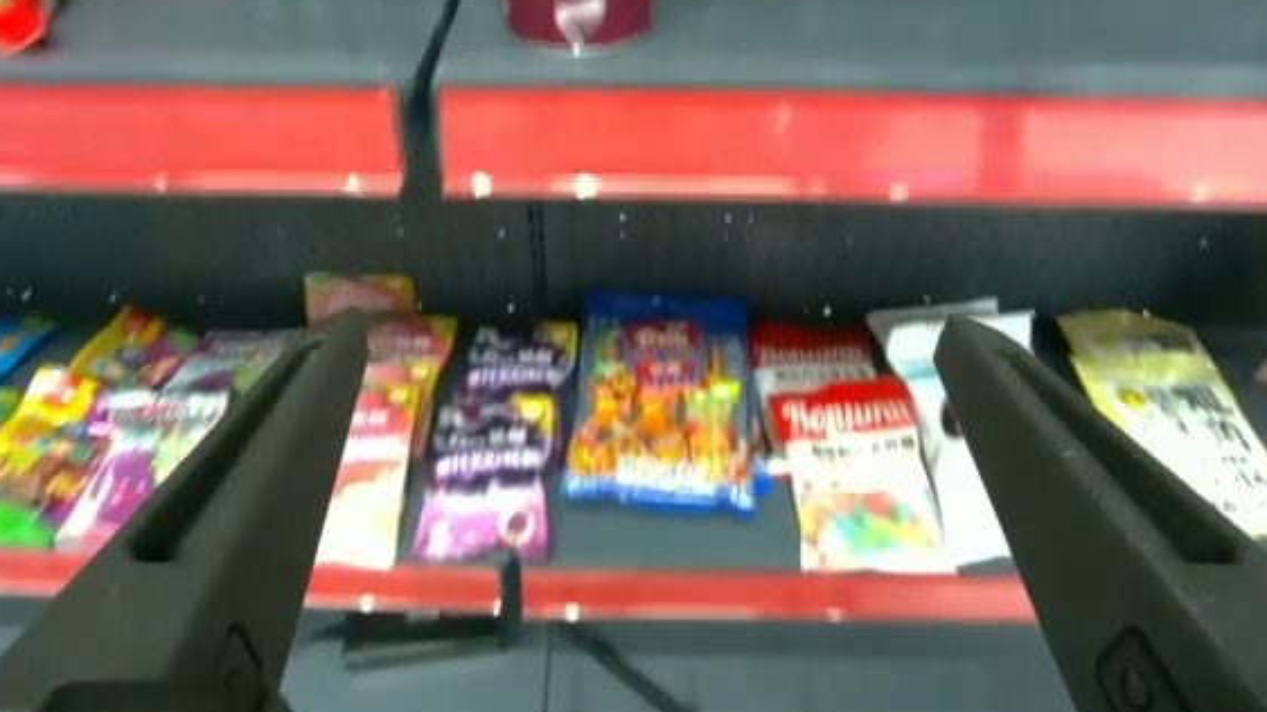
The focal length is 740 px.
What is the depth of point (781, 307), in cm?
74.8
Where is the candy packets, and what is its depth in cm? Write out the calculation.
Position in the image: (659, 404)
Edges: (579, 395), (749, 409)
Size in the image = sqrt((749 - 579)**2 + (409 - 395)**2) = 171 px
True size ~ 15.0 cm
Distance from the camera = focal length * true size / size in the image = 740 * 15.0 / 171 = 64.9 cm
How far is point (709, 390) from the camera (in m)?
0.65
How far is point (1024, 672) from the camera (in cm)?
90.2
